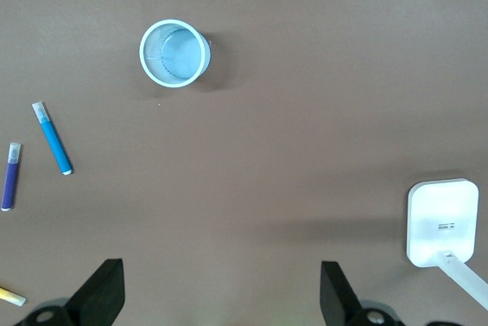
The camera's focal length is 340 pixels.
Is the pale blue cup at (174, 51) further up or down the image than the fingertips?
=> up
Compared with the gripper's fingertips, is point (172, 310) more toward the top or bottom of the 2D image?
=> bottom
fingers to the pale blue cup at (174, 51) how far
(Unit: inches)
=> 17.7 inches
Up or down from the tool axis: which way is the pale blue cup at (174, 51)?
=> up
